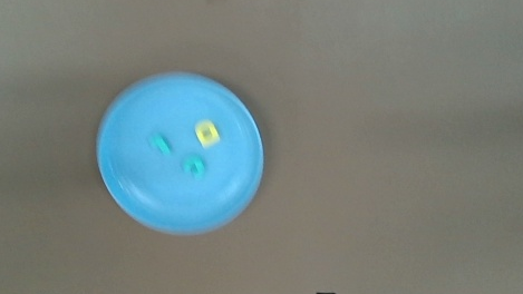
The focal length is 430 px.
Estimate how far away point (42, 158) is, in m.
0.543
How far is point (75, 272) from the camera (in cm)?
59.1
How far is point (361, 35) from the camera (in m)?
0.500
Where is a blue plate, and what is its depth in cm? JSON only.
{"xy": [181, 148], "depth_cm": 53.3}
